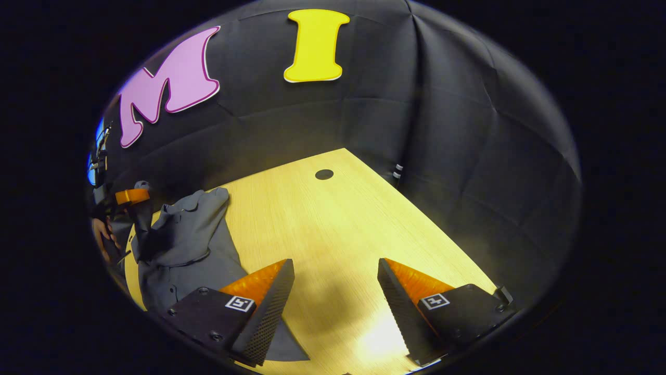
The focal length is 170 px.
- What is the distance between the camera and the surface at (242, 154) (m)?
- It's about 0.437 metres away.
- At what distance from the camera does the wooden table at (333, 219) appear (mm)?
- Around 347 millimetres.
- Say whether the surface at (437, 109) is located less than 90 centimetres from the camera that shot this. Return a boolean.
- true
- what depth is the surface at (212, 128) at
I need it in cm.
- I'd say 31.6 centimetres.
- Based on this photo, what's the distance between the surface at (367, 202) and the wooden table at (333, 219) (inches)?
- Looks like 3.6 inches.
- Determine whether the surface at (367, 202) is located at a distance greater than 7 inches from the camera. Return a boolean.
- true
